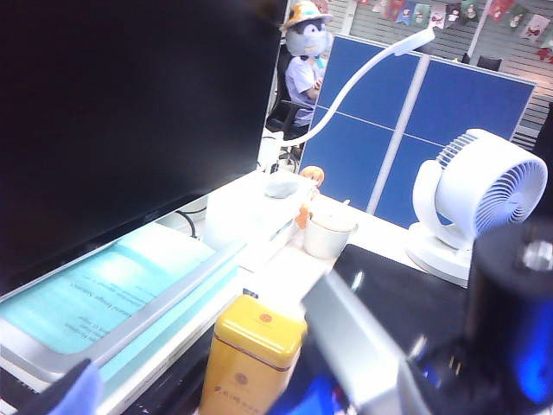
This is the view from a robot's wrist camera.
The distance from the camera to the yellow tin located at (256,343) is 37.2 centimeters.
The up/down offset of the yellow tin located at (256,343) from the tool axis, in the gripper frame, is 21.2 centimeters down.
